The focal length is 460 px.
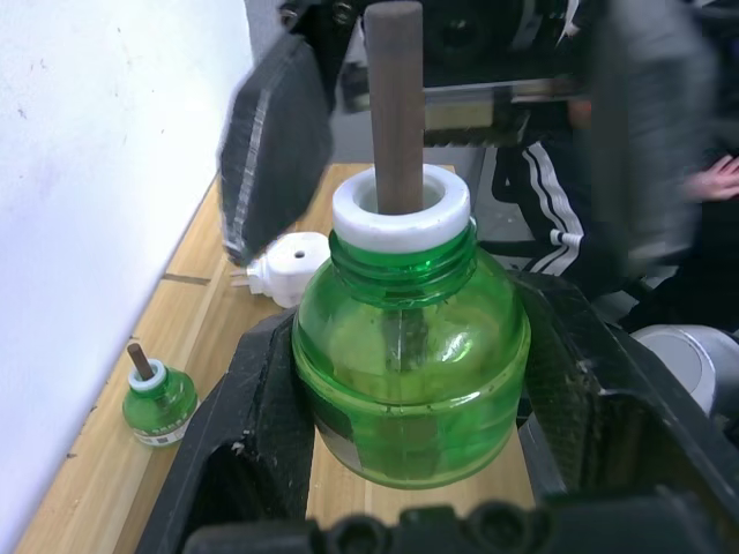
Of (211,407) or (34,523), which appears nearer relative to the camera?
(211,407)

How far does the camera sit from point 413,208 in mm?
72

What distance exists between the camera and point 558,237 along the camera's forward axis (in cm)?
80.0

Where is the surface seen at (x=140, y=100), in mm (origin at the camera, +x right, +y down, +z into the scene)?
(-204, -154, 389)

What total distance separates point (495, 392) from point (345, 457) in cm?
3.0

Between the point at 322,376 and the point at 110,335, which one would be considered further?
the point at 110,335

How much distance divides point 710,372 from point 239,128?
349 millimetres

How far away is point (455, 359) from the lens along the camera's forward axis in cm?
7.1

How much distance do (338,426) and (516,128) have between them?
0.086m

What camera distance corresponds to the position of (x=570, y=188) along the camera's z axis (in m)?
0.807

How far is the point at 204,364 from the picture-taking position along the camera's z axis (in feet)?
1.023

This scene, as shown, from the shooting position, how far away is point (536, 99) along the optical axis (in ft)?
0.363

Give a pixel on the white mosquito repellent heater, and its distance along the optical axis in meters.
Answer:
(283, 266), 0.343 meters

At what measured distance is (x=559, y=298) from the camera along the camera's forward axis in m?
0.078

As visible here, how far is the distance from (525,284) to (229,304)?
12.03 inches

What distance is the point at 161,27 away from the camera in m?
0.417

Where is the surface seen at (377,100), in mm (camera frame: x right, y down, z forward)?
(0, -25, 64)
